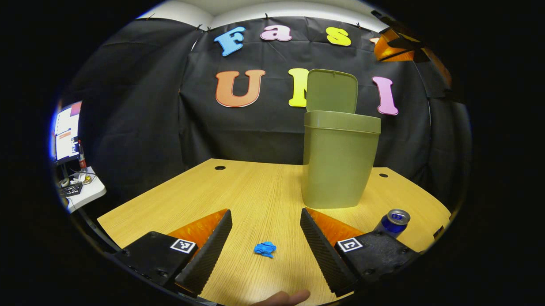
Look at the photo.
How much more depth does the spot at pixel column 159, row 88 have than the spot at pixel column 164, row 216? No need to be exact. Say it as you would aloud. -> Thirty centimetres
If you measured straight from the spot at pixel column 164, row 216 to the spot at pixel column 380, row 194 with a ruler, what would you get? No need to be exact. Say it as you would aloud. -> Sixty-five centimetres
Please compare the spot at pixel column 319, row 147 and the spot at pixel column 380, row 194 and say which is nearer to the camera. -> The spot at pixel column 319, row 147
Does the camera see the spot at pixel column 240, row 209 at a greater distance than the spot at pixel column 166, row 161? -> No
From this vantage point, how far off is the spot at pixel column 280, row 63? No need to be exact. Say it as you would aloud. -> Sixty-nine centimetres
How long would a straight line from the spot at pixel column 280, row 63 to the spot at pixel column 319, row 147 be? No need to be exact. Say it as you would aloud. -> Seventy-two centimetres
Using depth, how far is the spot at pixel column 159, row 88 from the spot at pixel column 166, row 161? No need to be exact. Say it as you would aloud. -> Fifty centimetres
